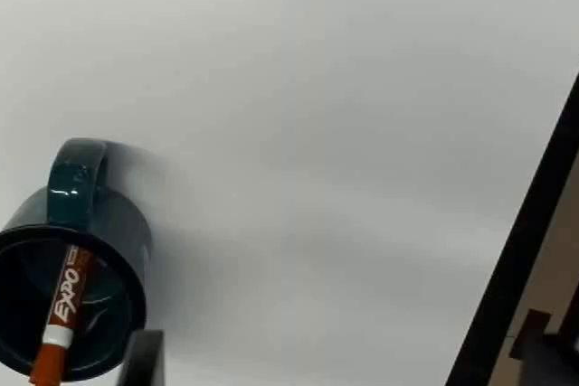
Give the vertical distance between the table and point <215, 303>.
0 millimetres
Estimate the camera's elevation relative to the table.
422 millimetres
